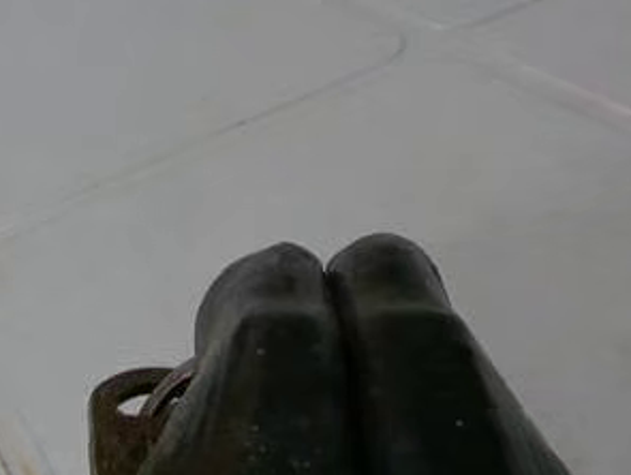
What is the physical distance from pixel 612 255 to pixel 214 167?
0.227ft

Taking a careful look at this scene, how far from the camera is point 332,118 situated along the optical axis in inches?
6.50

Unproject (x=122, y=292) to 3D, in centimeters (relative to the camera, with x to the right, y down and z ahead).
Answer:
(-3.1, 0.9, 13.5)

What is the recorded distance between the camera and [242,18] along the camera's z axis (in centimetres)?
20.1

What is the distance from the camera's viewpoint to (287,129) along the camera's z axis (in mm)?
165

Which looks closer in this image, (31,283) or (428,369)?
(428,369)

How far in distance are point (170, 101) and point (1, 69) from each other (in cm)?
5.2

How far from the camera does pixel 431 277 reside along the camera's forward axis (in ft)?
0.34

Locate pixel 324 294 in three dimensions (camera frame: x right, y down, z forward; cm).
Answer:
(0.1, 0.6, 8.6)

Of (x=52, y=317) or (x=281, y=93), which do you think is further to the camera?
(x=281, y=93)

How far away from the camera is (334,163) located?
0.15m

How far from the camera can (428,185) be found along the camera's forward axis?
5.77 inches

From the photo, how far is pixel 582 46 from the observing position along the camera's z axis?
0.556 feet

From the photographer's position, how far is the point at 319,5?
20.0cm

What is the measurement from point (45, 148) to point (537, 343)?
104 millimetres

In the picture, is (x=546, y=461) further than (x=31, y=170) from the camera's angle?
No

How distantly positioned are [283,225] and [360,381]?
79 millimetres

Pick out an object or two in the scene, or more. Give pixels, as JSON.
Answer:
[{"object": "key ring", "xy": [129, 433]}]
